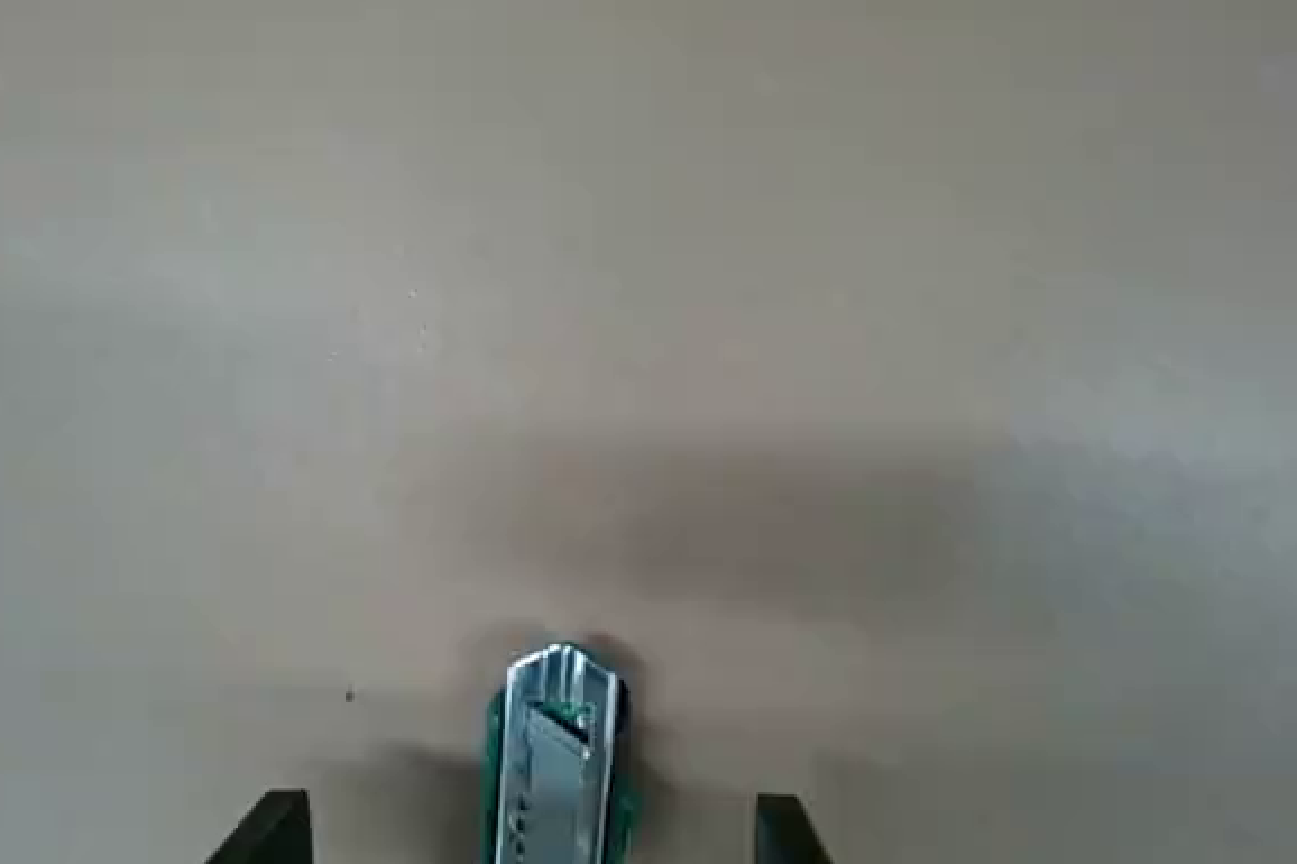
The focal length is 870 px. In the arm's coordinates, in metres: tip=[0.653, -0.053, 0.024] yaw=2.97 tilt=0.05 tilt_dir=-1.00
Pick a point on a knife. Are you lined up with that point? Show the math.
Knife: at (562, 849)
Spot straight below the gripper: (541, 799)
Offset right in the picture ~ 0.005 m
Offset up in the picture ~ -0.009 m
Picture right, in the arm's axes = (cos(yaw), sin(yaw)) = (cos(2.97), sin(2.97)) = (-0.985, 0.171)
Picture up, in the arm's axes = (-sin(yaw), cos(yaw)) = (-0.171, -0.985)
Move = offset right * picture right + offset up * picture up = 0.005 * (-0.985, 0.171) + (-0.009) * (-0.171, -0.985) = (-0.003, 0.010) m
New position = tip + move = (0.653, -0.053) + (-0.003, 0.010) = (0.650, -0.043) m
Length of the move = sqrt((-0.003)**2 + 0.010**2) = 0.010 m
Lined up (within 0.02 m)? 0.010 < 0.02, so yes
